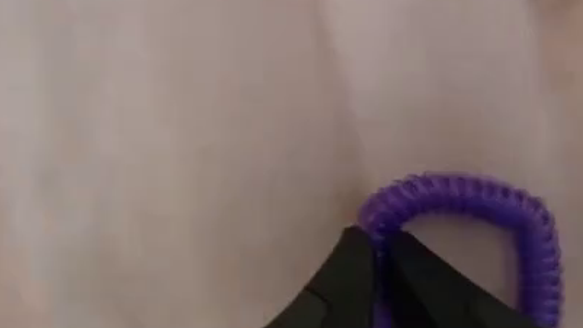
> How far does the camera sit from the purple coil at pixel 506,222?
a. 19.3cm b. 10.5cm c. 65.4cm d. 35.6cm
b. 10.5cm
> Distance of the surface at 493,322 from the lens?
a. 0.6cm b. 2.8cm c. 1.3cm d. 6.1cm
d. 6.1cm
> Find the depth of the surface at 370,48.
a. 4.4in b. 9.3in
a. 4.4in
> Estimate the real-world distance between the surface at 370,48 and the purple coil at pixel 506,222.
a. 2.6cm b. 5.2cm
b. 5.2cm
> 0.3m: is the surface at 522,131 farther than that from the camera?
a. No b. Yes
a. No
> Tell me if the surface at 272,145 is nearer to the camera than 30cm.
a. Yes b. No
a. Yes
